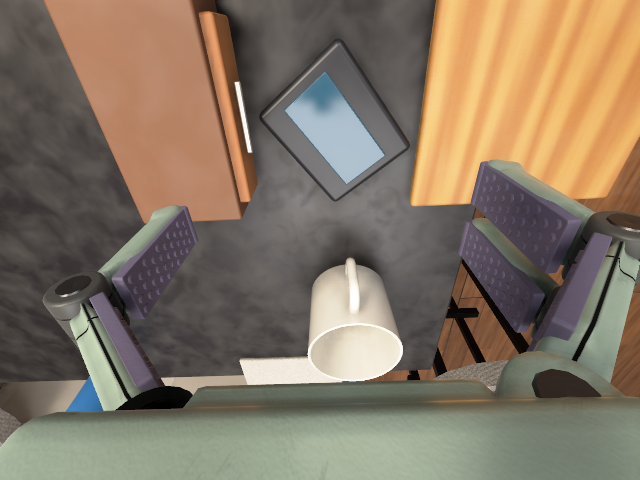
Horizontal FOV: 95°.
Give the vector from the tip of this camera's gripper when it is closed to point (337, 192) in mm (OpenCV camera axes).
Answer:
(15, -41, 189)

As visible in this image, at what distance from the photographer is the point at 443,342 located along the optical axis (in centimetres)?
174.6

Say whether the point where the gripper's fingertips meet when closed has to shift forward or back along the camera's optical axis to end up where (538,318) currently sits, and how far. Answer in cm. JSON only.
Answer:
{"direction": "back", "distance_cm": 3.4}

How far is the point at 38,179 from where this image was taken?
0.331 metres

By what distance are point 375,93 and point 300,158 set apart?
0.300 ft

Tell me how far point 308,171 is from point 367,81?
3.89 inches

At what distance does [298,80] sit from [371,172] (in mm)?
111

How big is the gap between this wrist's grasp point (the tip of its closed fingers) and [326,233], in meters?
0.243

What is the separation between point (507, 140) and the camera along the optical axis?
29.4 cm

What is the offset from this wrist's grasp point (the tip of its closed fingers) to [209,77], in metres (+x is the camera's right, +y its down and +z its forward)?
(-0.088, -0.113, 0.093)

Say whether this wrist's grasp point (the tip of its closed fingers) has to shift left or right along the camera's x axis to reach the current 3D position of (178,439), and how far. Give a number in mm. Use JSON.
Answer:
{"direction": "left", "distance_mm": 20}

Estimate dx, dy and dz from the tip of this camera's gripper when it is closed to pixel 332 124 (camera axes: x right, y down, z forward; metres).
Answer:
(0.008, -0.098, 0.147)

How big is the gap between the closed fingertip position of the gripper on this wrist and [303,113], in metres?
0.178

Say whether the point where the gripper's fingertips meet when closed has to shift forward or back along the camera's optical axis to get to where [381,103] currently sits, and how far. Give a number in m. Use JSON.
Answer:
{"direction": "forward", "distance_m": 0.140}

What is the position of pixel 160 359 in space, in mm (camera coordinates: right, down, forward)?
(-283, 212, 523)

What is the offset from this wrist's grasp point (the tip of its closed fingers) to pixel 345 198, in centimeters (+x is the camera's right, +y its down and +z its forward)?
(2.6, -3.8, 21.5)

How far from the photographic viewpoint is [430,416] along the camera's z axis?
0.114 ft

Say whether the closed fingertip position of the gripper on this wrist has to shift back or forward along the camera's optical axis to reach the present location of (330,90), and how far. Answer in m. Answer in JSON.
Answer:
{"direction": "forward", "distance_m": 0.130}

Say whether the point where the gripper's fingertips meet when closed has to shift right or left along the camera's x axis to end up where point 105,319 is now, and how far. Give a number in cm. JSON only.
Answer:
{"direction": "left", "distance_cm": 5.7}

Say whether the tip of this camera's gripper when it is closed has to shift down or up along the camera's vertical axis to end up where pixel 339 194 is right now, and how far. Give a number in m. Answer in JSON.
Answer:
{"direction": "up", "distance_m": 0.039}
